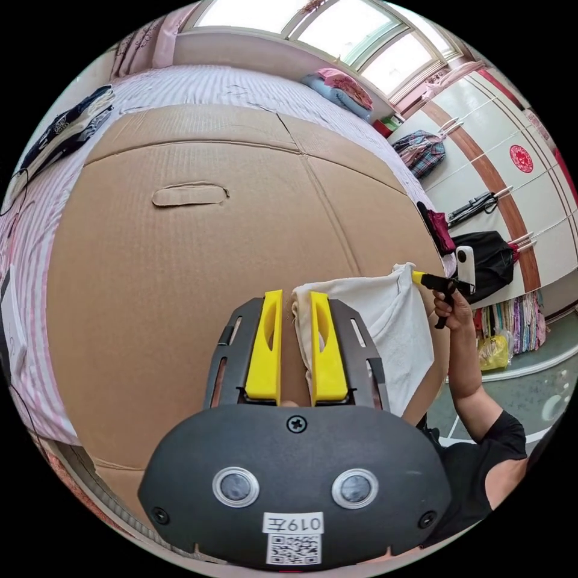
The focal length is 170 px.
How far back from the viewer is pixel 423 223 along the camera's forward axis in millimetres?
790

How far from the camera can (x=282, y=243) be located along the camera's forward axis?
29.2cm

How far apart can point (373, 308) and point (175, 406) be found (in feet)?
1.231

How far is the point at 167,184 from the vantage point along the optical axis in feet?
0.725

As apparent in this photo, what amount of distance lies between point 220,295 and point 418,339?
1.657 feet

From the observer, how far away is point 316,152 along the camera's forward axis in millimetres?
449

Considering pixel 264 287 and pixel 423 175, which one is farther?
pixel 423 175

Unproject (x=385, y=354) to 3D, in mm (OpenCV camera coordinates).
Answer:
(193, 125, 305)

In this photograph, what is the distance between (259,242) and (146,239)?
184 millimetres

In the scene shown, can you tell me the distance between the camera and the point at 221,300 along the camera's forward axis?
0.225 metres

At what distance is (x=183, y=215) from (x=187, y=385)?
25.3cm

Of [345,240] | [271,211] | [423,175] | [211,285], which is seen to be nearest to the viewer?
[211,285]

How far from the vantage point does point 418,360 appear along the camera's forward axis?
0.373 m

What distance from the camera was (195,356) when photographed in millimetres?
190

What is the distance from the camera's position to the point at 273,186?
12.65 inches

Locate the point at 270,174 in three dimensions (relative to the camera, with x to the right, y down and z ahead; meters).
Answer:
(-0.046, -0.267, 0.328)

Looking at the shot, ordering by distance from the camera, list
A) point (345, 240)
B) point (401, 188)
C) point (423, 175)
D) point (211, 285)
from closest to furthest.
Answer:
1. point (211, 285)
2. point (345, 240)
3. point (401, 188)
4. point (423, 175)

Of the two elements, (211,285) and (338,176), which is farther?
(338,176)

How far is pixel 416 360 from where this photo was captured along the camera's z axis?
36.6cm

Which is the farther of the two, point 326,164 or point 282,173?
point 326,164

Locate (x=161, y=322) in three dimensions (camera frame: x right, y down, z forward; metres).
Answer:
(-0.168, 0.038, 0.181)

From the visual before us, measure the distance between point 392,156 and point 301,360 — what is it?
196.0 centimetres

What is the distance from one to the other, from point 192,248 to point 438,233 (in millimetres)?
1306
